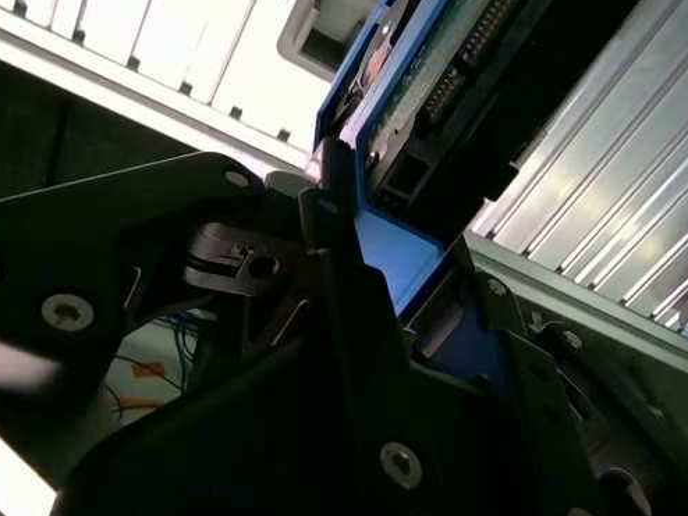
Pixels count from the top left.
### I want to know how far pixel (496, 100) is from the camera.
Looks like 4.8 in.

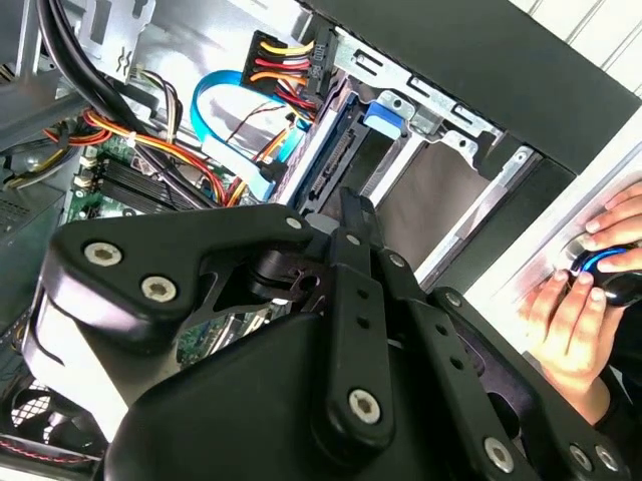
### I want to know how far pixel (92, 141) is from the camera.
Looks like 11.6 in.

